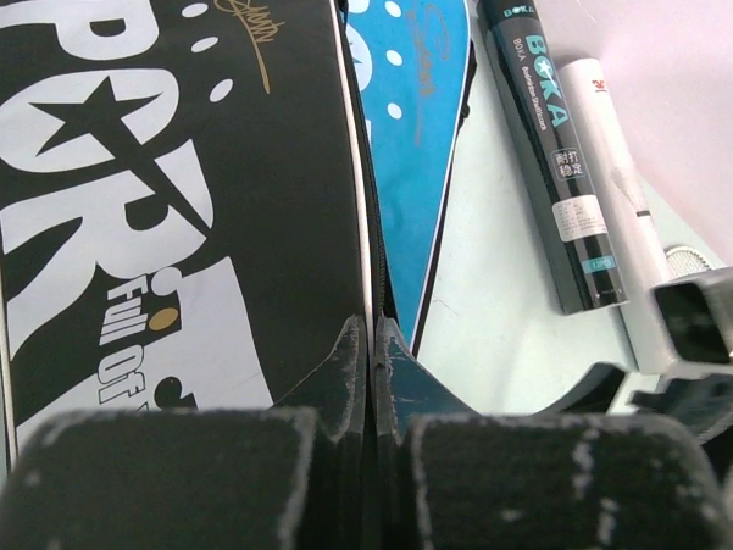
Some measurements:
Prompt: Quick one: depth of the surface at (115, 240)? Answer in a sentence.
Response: The surface at (115, 240) lies at roughly 25.9 cm from the camera.

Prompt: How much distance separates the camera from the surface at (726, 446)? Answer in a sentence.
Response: The distance from the camera to the surface at (726, 446) is 16.8 cm.

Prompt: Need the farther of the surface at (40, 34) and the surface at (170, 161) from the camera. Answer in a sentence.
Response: Given the surface at (40, 34) and the surface at (170, 161), the farther one from the lens is the surface at (40, 34).

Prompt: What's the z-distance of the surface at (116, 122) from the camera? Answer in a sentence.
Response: The surface at (116, 122) has a depth from the camera of 29.1 cm.

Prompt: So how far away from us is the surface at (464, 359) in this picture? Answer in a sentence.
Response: The photo places the surface at (464, 359) at a depth of 45.1 cm.

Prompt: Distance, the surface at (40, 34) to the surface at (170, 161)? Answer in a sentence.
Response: Between the surface at (40, 34) and the surface at (170, 161), the distance is 14.5 cm.

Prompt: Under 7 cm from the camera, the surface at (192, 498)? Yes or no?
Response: yes

